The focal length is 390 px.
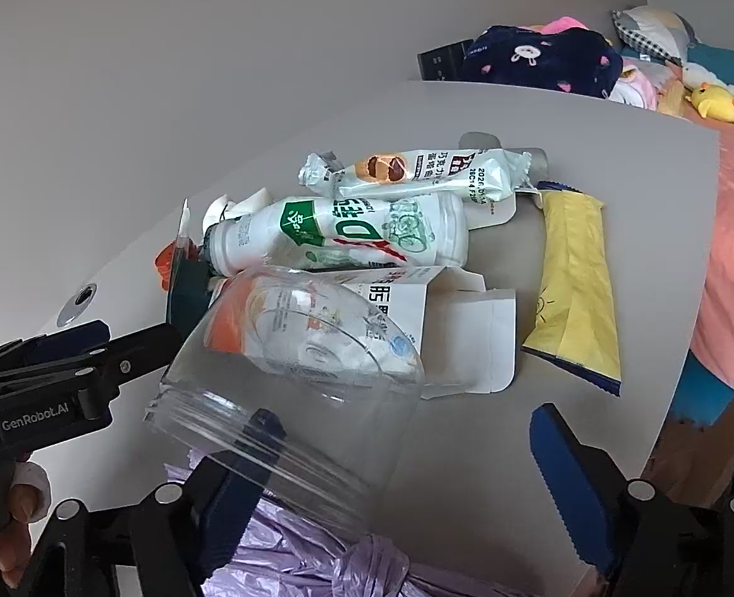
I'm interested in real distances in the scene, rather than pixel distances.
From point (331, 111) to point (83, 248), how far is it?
38.2 cm

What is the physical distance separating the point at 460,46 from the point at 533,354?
0.705 meters

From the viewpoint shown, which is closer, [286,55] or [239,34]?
[239,34]

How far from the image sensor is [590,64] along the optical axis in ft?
1.519

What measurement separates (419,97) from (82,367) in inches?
19.87

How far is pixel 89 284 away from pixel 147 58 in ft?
0.859

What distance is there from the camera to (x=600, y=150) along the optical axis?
0.910 feet

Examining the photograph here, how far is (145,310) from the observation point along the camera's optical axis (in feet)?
0.940

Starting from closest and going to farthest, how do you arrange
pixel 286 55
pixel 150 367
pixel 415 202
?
pixel 150 367 < pixel 415 202 < pixel 286 55

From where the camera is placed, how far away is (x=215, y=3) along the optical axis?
0.339 m

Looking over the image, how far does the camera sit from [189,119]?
0.392m

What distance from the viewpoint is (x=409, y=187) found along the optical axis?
0.708 feet

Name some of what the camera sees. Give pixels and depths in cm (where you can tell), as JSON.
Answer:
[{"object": "white bottle", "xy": [341, 232], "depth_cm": 17.6}, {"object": "knotted purple bag", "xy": [379, 577], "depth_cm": 9.4}, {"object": "clear plastic jar", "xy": [290, 381]}, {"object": "snack wrapper", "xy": [423, 172], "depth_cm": 22.5}, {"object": "yellow packet", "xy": [578, 292], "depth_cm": 15.3}]

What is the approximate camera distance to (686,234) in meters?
0.186

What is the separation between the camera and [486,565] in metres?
0.108

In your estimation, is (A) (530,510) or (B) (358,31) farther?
(B) (358,31)

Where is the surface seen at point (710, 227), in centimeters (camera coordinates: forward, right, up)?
(18.3, 23.1, 5.2)

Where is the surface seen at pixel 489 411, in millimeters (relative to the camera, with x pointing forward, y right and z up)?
(151, 50, -47)
